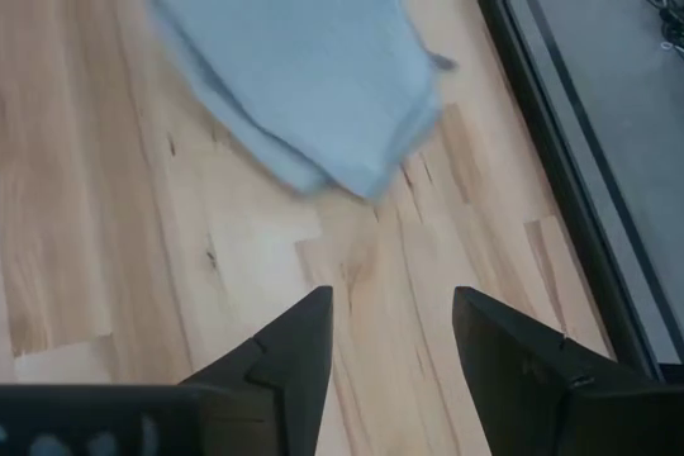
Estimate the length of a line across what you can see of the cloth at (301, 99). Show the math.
True size ≈ 18.8 cm
Edges: (200, 99), (437, 99)
Apparent size = 437 − 200 = 237 px
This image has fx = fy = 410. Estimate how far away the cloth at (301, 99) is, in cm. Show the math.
Distance = focal length × true size / apparent size = 410 × 18.8 / 237 = 32.5 cm
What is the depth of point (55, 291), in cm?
21.5
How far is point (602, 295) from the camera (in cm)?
35.1
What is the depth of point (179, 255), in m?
0.243
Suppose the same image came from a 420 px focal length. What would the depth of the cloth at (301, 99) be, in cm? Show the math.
Distance = focal length × true size / apparent size = 420 × 18.8 / 237 = 33.3 cm
